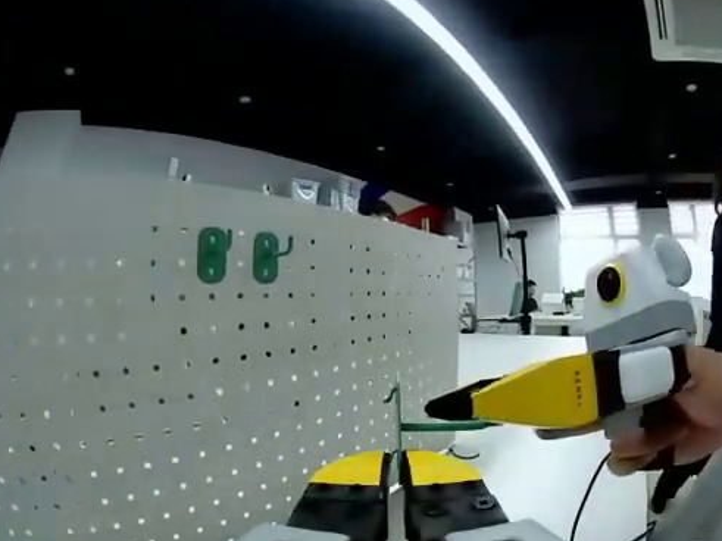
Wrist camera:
Which is nearer to us in this shot, point [186, 228] or point [178, 143]?
(a) point [178, 143]
(b) point [186, 228]
Answer: b
what is distance of point [259, 319] to the camera
(a) 42cm
(b) 26cm
Answer: b
Does point [588, 86] fall at a range of less than 100cm from the camera?
(a) Yes
(b) No
Answer: b
